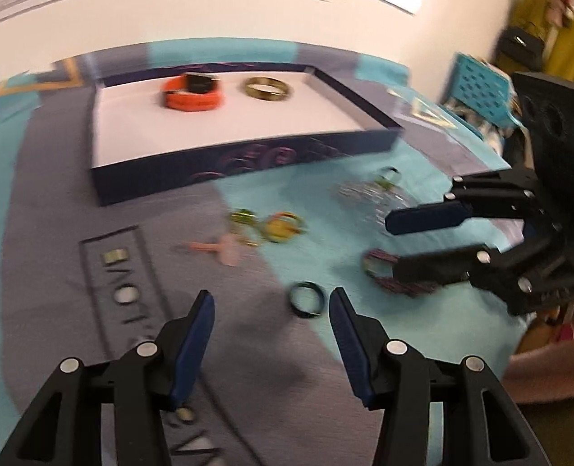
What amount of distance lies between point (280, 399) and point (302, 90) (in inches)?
14.30

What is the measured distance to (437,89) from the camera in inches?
29.78

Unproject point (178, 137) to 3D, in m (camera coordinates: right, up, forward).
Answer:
(-0.094, 0.084, 0.219)

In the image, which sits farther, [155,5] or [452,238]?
[155,5]

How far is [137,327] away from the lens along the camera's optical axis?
11.6cm

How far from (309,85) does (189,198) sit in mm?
289

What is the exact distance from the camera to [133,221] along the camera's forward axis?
15.5cm

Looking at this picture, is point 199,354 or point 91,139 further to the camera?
point 91,139

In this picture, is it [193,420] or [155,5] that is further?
[155,5]

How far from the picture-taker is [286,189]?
8.16 inches

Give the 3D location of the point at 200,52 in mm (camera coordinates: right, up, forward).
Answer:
(-123, 265, 330)

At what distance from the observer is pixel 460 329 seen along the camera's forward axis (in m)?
0.158

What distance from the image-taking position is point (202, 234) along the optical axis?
163 mm

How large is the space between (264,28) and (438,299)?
1.496ft

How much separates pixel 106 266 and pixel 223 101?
222mm

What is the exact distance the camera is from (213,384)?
11.0 cm

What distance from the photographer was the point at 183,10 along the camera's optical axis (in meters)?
0.281
